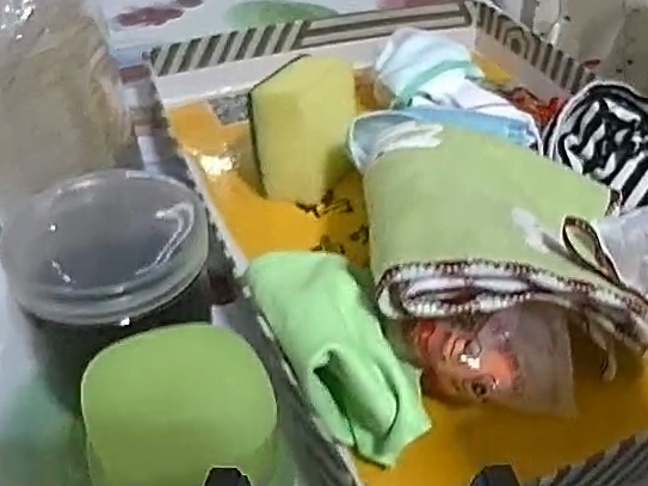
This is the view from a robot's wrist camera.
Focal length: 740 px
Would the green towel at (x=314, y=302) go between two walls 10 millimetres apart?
No
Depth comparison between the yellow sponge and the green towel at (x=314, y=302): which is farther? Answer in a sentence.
The yellow sponge is farther.
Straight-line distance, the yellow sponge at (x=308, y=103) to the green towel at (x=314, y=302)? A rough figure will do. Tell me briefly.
120 millimetres or so.
